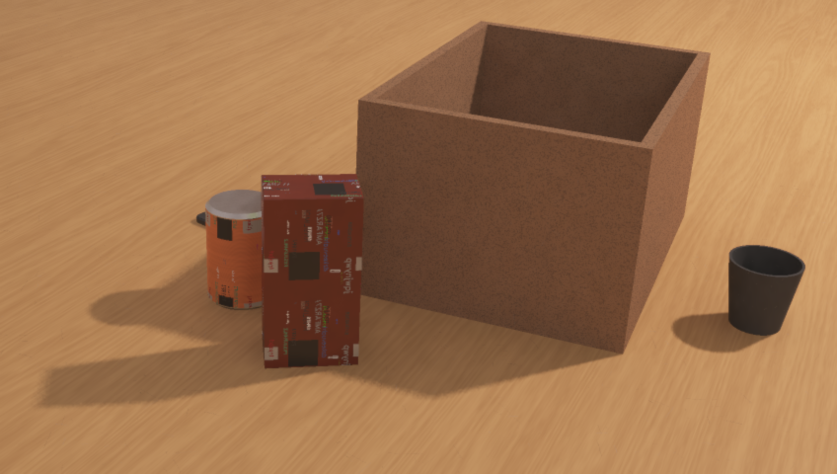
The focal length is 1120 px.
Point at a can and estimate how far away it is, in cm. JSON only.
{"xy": [234, 249], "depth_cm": 114.2}
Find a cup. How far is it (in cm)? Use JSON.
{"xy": [761, 292], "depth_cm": 115.7}
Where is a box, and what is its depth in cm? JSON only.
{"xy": [311, 270], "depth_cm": 103.6}
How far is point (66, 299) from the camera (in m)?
1.177
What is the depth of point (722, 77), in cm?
211.2
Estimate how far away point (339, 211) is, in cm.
101.6
